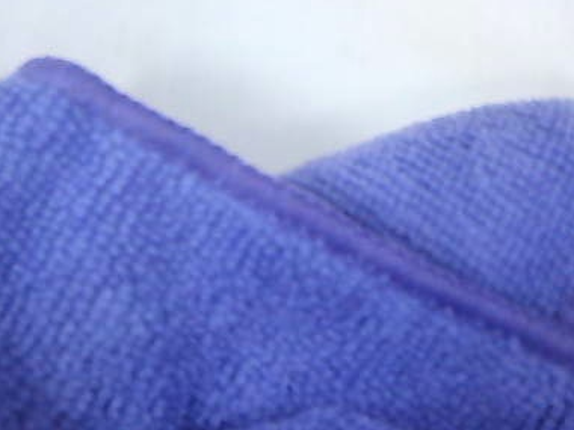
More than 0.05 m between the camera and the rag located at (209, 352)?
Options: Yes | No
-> Yes
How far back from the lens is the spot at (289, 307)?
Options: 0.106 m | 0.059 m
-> 0.106 m
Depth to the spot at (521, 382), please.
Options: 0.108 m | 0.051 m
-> 0.108 m
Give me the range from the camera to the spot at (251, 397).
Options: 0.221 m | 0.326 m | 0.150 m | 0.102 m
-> 0.102 m
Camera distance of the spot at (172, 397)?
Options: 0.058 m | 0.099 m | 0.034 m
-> 0.099 m
